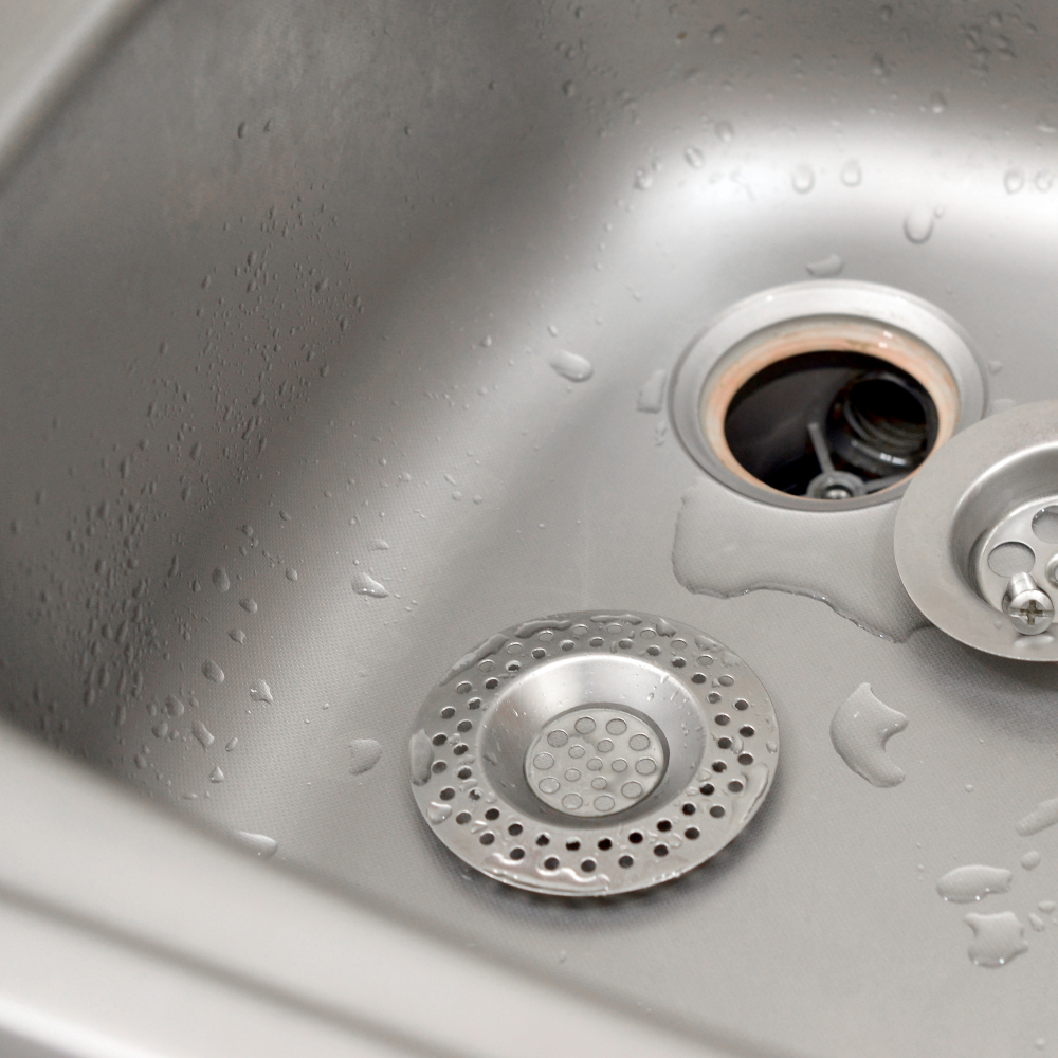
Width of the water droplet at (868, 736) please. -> 0.015 m
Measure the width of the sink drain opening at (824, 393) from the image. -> 0.073 m
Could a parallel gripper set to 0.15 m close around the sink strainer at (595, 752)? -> yes
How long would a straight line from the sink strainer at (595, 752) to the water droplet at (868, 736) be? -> 0.055 m
